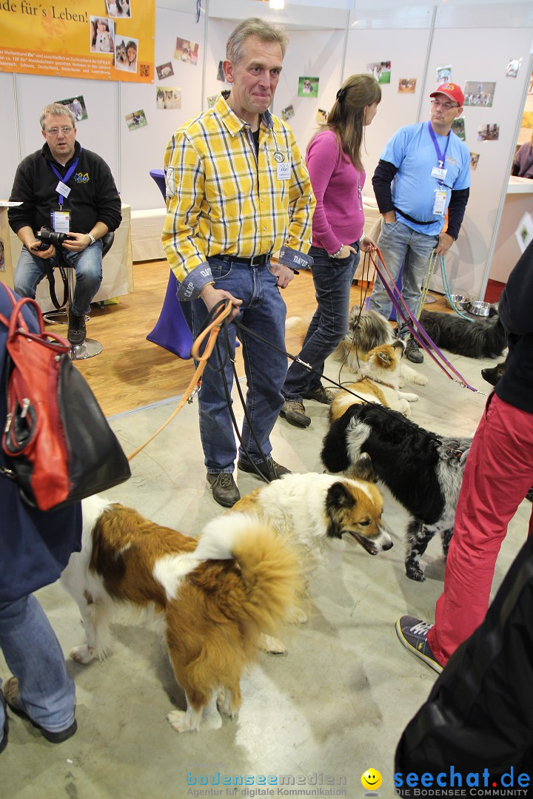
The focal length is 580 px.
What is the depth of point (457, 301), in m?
5.834
